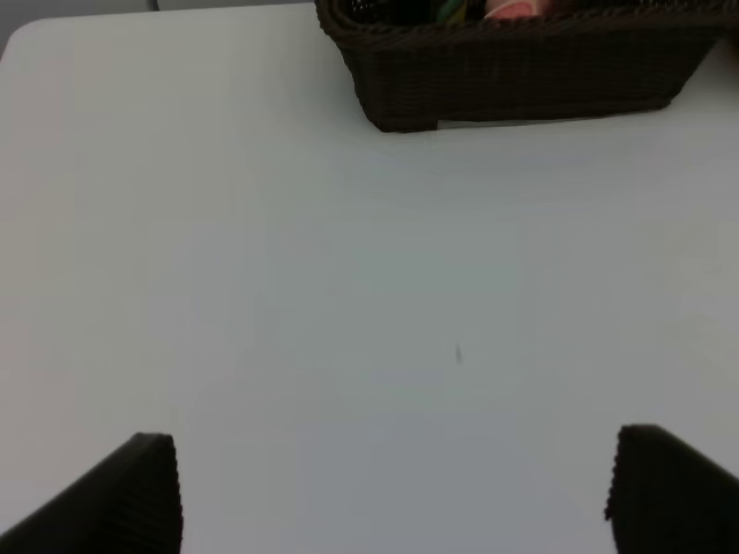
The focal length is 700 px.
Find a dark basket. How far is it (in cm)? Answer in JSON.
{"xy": [617, 57], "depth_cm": 47.6}
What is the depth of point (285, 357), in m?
0.419
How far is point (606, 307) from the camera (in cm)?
44.0
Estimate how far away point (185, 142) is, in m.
0.531
